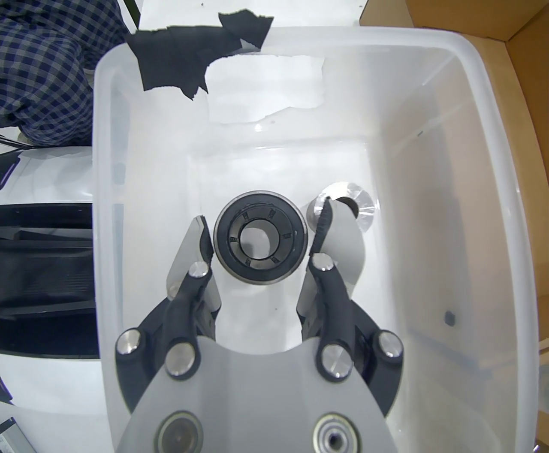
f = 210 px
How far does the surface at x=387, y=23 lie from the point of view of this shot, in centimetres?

16.1 centimetres, roughly.

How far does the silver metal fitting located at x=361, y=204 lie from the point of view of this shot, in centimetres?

13.4 centimetres, roughly.

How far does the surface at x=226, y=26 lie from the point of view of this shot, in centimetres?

8.9 centimetres, roughly.

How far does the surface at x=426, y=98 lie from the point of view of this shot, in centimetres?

12.4 centimetres, roughly.

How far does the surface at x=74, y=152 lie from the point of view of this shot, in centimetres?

42.2 centimetres, roughly.

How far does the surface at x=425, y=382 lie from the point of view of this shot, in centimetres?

14.2 centimetres, roughly.

